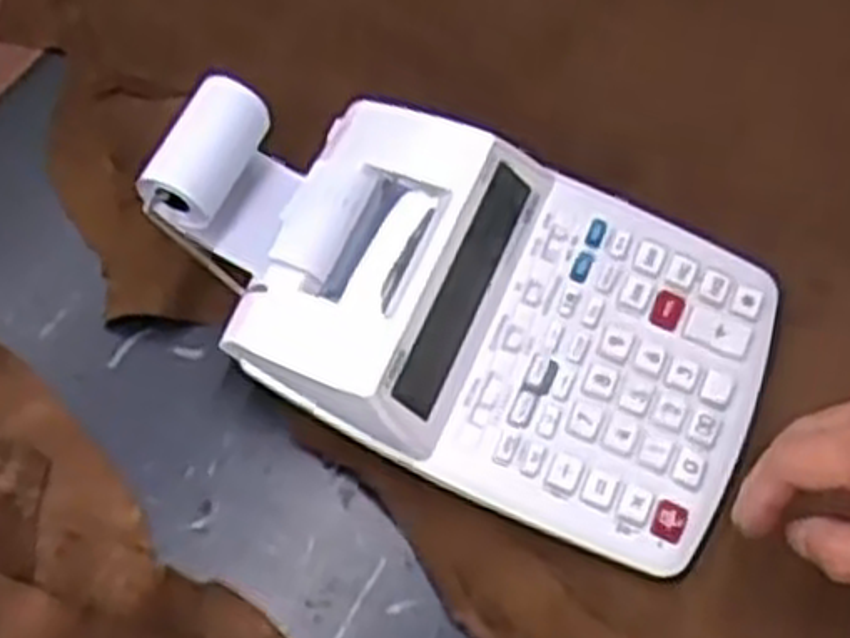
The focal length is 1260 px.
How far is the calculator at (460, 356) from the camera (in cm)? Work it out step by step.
Opposite edges: (149, 158), (744, 450)
Real size ~ 28.9 cm
Apparent size = sqrt((744 - 149)**2 + (450 - 158)**2) = 663 px
Distance = focal length * real size / apparent size = 1260 * 28.9 / 663 = 54.9 cm
